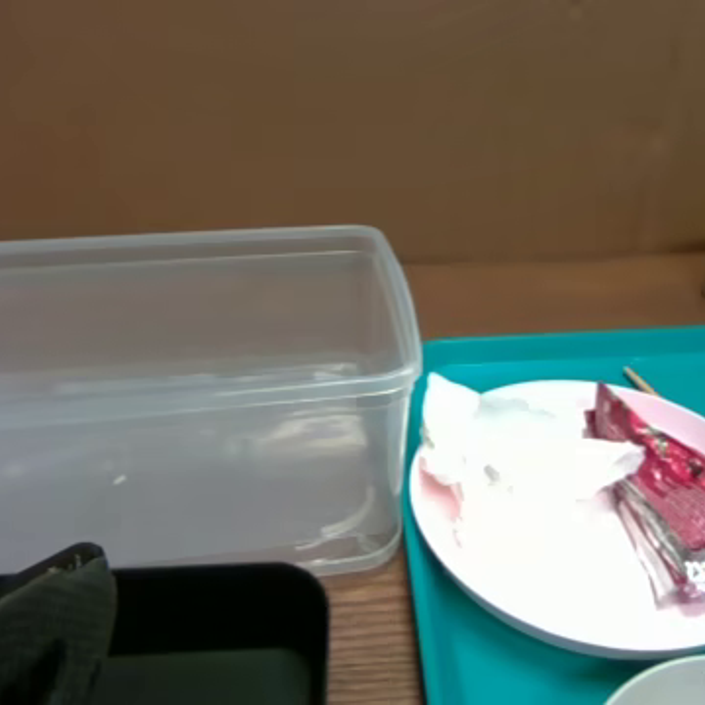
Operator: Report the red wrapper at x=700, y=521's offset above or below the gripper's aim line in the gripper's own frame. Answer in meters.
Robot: 0.115 meters down
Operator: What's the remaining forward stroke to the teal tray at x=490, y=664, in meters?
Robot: 0.105 meters
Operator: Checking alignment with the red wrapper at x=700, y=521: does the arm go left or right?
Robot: right
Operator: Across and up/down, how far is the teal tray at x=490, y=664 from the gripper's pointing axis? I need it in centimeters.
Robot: 2.8 centimeters right, 15.5 centimeters down
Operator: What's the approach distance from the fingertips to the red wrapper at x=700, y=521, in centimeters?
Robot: 14.5 centimeters
